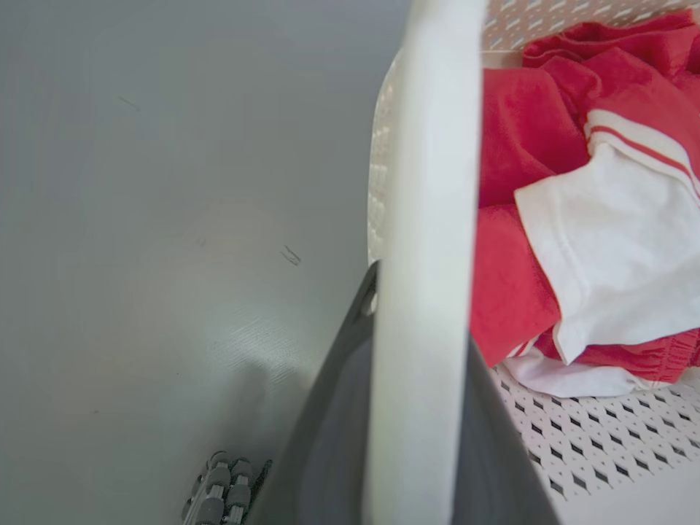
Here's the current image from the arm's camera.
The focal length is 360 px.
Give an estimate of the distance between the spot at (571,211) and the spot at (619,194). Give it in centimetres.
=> ~2.1 cm
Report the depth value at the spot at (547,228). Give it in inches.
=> ~5.1 in
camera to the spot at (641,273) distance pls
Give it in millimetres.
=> ~133 mm
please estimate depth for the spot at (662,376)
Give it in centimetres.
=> ~16.8 cm
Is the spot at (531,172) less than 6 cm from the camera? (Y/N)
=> N
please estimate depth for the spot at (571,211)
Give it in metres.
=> ~0.127 m
